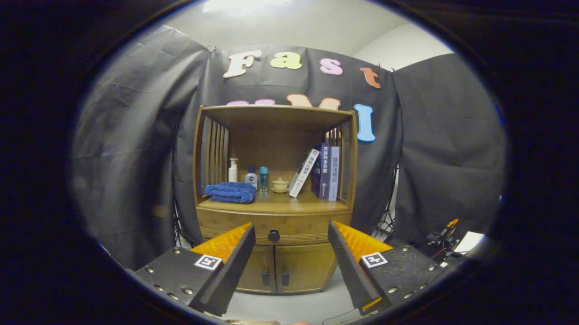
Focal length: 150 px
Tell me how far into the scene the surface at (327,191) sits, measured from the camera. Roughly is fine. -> about 622 millimetres
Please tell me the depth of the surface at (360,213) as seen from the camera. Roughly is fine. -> about 1007 millimetres
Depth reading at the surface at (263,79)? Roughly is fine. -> about 862 millimetres
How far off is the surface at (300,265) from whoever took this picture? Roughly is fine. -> about 473 millimetres
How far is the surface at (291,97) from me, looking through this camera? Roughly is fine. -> about 872 millimetres
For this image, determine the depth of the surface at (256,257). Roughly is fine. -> about 451 millimetres
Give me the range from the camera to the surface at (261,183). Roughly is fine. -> about 745 millimetres
